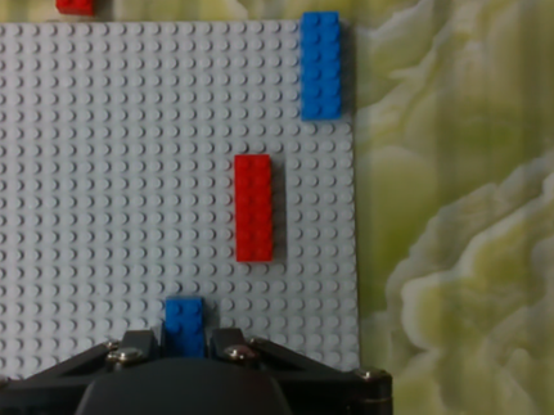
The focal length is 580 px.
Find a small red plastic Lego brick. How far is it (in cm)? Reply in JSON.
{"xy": [252, 165], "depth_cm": 25.7}
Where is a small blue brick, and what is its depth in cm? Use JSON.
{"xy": [321, 22], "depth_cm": 25.9}
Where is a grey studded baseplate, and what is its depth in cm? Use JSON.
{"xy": [7, 157], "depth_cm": 26.6}
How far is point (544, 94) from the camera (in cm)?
27.1
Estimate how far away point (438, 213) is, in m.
0.268
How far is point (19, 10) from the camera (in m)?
0.270
